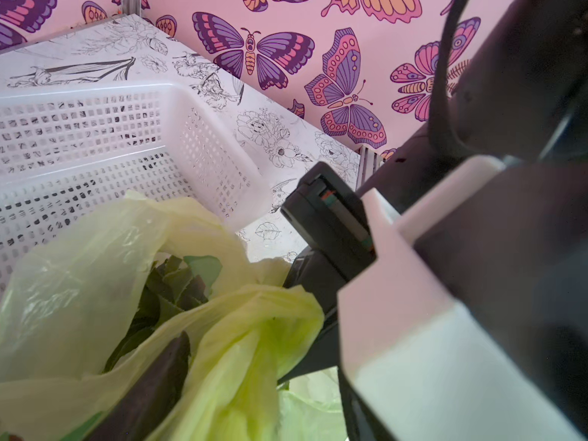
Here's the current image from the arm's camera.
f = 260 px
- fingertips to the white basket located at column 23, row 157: 40.4 centimetres
